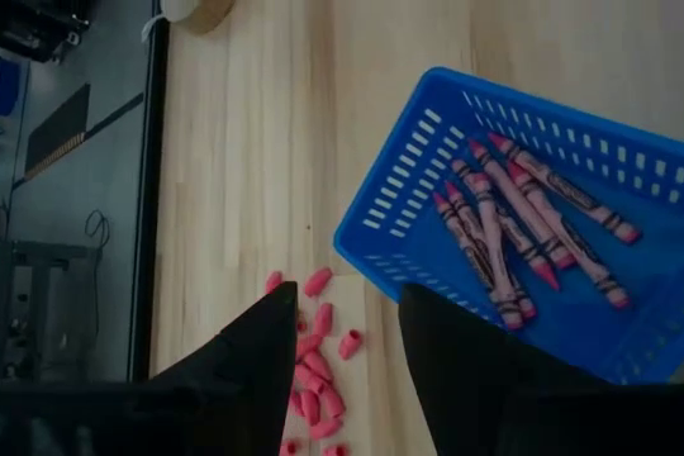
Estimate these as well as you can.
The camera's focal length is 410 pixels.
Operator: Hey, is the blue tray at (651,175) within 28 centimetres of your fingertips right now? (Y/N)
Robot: Y
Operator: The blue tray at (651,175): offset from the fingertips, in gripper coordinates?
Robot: right: 12.7 centimetres; up: 2.0 centimetres; forward: 6.9 centimetres
